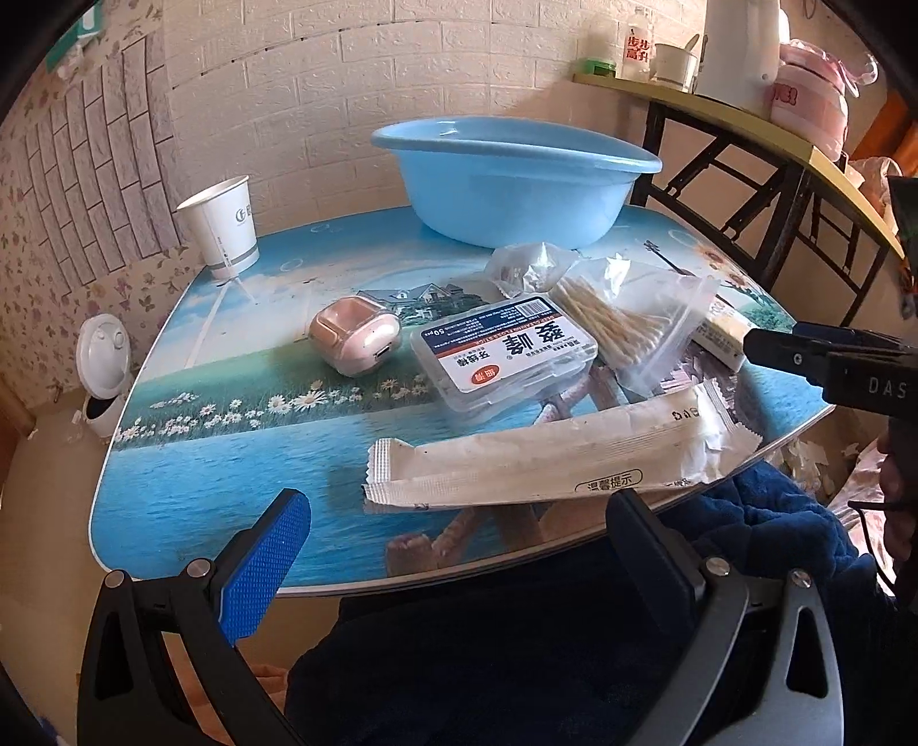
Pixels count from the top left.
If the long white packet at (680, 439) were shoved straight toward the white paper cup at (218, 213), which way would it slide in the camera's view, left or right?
left
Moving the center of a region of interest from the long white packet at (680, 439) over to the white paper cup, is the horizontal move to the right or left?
left
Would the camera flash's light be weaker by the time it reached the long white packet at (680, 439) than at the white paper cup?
no
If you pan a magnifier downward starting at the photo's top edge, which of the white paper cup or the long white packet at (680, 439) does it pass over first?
the white paper cup
